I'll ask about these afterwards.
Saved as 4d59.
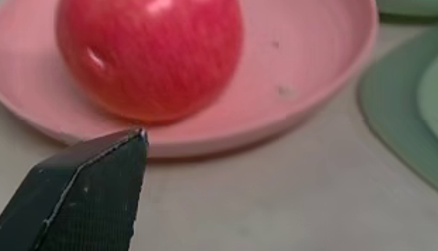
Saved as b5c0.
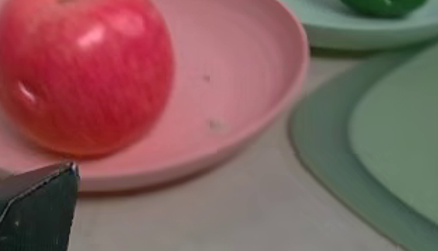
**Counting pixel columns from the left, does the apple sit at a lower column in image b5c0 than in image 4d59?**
yes

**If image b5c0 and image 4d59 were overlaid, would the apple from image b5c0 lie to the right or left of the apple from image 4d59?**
left

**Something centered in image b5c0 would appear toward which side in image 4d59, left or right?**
right

